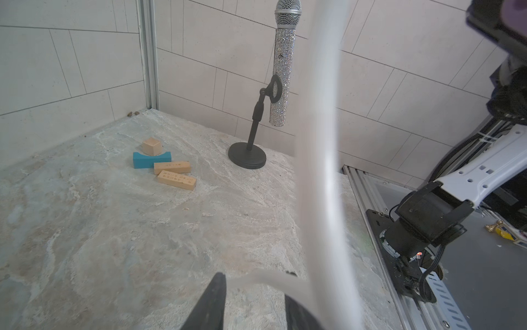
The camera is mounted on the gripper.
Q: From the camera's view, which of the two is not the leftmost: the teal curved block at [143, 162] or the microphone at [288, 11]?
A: the microphone
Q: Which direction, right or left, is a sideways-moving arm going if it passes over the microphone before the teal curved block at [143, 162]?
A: left
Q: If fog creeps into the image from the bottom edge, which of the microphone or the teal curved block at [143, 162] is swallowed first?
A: the teal curved block
